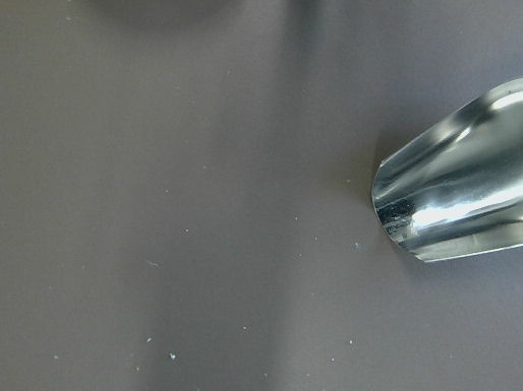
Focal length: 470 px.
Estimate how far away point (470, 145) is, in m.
0.288
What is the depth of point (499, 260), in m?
0.309
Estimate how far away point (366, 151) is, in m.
0.320
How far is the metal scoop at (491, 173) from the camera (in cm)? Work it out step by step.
Physical size ~ 9.4 cm
Opposite edges: (477, 97), (506, 249)
Apparent size = sqrt((506 - 477)**2 + (249 - 97)**2) = 155 px
Depth = focal length * physical size / apparent size = 470 * 9.4 / 155 = 28.5 cm
